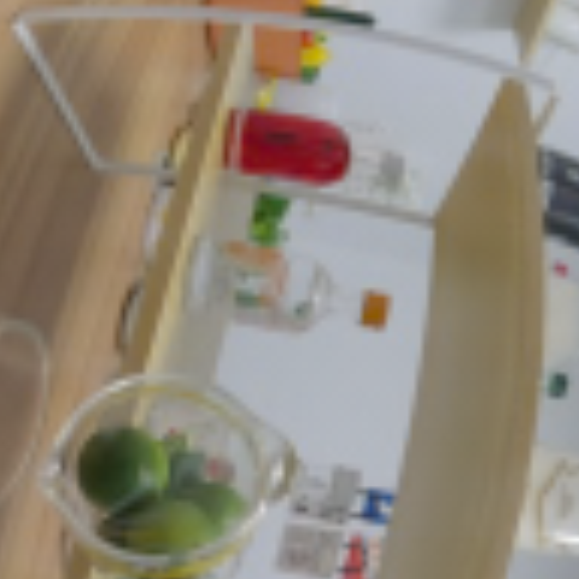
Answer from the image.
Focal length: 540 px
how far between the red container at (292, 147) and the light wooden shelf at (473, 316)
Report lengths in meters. 0.144m
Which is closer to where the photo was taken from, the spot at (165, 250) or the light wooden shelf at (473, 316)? The spot at (165, 250)
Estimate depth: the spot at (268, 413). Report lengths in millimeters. 2012mm
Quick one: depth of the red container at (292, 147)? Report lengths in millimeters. 277mm
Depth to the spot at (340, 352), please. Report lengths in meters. 2.112m
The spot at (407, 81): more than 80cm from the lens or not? Yep
